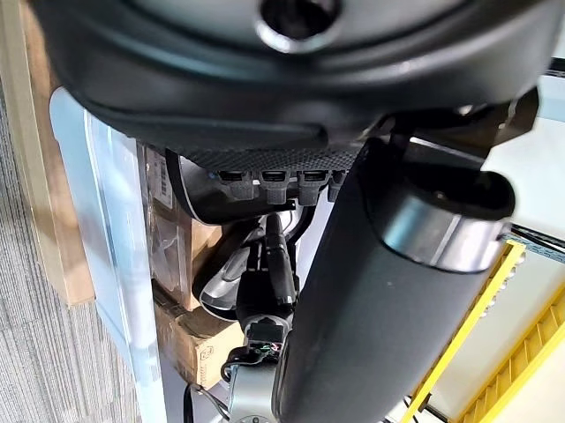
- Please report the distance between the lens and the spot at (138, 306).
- roughly 23.2 centimeters
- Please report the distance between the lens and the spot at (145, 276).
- roughly 22.4 centimeters
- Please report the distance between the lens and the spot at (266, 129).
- roughly 5.3 centimeters
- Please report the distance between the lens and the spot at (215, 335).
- roughly 40.2 centimeters
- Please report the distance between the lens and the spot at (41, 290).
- roughly 55.7 centimeters
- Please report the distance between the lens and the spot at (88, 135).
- roughly 16.7 centimeters
